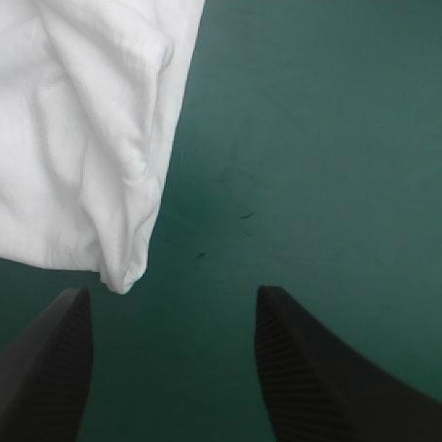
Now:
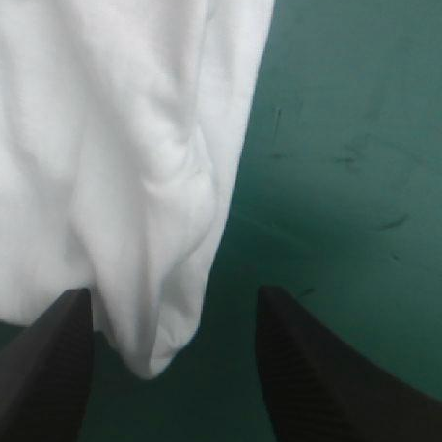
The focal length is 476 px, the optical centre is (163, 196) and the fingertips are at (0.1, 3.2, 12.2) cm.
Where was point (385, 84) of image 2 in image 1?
[239, 140]
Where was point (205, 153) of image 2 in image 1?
[153, 168]
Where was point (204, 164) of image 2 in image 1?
[153, 172]
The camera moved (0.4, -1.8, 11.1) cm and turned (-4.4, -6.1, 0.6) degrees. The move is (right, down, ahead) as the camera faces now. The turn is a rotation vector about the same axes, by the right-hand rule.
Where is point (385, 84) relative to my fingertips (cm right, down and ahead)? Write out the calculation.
In image 1: (239, 140)
Lens distortion: small
With the camera's turn undone = (239, 140) rotated by (4.4, 6.1, -0.6) degrees = (293, 100)
Disparity in x = 293 - 385 = -92 px
Pixels from centre = 293 - 163 = 130 px
Depth = (focal length × move right - pixels from centre × move ahead) / disparity = (476 × 0.4 - 130 × 11.1) / (-92) = (190.4 - 1443) / (-92) = -1252.6 / (-92) = 13.6 cm
Right of the camera = (x - centre x) × depth / focal length = (385 - 163) × 13.6 / 476 = 6.3 cm
Down from the camera = (y - centre y) × depth / focal length = (84 - 196) × 13.6 / 476 = -3.2 cm
From the fingertips = (right, down, depth) - fingertips = (6.3, -3.2, 13.6) - (0.1, 3.2, 12.2) = (6.2, -6.4, 1.4) cm
Between the fingers? no
